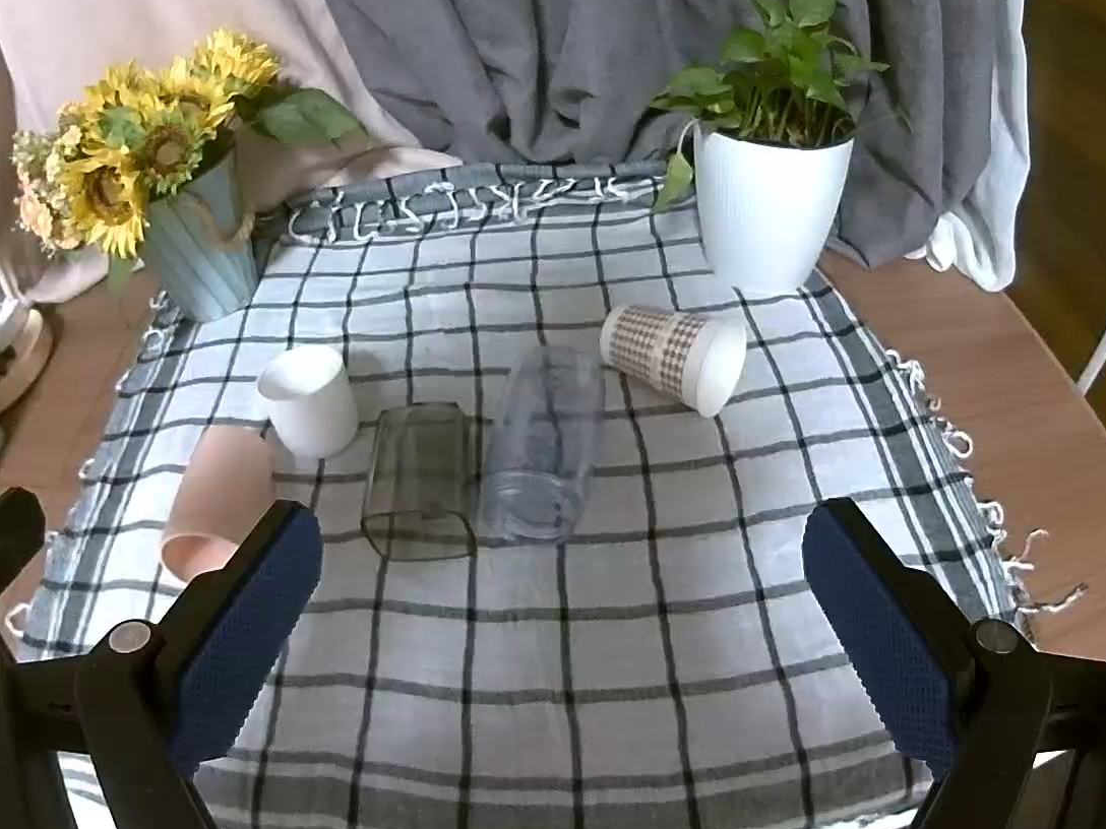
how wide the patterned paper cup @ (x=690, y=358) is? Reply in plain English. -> Looks like 5.9 centimetres.
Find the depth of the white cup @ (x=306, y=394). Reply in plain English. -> Close to 40.0 centimetres.
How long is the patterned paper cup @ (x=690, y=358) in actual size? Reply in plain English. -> Maybe 10.5 centimetres.
